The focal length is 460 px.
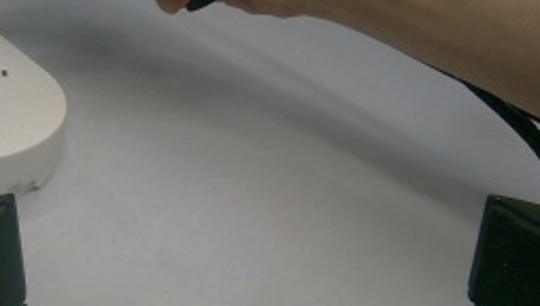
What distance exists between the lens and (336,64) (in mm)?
486

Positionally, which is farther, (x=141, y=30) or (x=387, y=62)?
(x=387, y=62)

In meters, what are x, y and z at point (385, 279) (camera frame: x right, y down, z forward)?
(0.059, 0.066, 0.248)

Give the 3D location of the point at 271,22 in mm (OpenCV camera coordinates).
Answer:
(-1, -143, 521)

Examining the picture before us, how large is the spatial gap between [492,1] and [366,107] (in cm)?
18.0

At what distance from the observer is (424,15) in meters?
0.260

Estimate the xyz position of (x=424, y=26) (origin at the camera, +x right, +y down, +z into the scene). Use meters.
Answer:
(0.080, -0.067, 0.263)

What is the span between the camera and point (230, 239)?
22.5 cm

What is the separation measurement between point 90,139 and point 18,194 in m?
0.063

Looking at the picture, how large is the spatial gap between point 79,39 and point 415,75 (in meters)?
0.378

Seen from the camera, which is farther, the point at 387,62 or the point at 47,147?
the point at 387,62

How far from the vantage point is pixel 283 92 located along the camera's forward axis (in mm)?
387

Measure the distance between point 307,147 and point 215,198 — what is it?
103mm

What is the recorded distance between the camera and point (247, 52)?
0.427m

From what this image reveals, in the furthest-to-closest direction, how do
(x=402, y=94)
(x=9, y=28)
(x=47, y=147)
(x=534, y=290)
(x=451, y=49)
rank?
(x=402, y=94), (x=9, y=28), (x=451, y=49), (x=47, y=147), (x=534, y=290)

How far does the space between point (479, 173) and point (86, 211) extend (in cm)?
32.3

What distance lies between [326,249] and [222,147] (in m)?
0.089

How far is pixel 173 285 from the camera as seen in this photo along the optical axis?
7.41 inches

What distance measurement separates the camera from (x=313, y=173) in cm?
30.4

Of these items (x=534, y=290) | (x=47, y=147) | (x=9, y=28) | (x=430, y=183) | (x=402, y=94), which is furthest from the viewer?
(x=402, y=94)

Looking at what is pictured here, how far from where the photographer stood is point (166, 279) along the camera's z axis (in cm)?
18.9

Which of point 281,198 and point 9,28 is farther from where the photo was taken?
point 9,28

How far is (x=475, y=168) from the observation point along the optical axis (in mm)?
409
